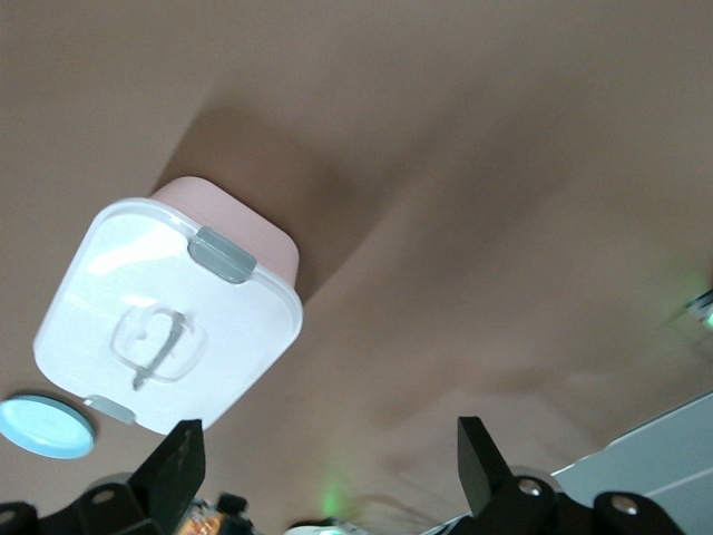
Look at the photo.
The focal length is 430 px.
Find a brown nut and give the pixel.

Not in this picture.

How far is the box at (167, 323) to the spot at (61, 119)?

28.2cm.

